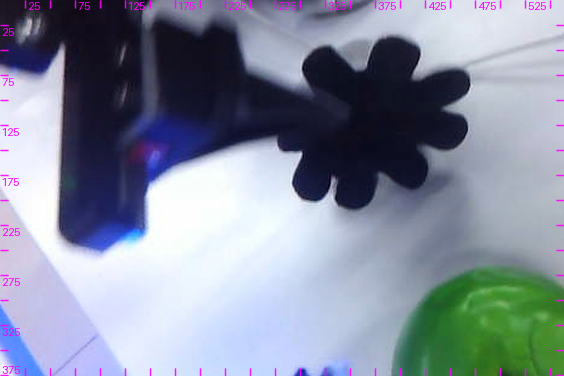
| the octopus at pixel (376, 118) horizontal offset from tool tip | 0.4 inches to the right |
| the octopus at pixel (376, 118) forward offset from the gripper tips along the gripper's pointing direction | 6.2 inches |
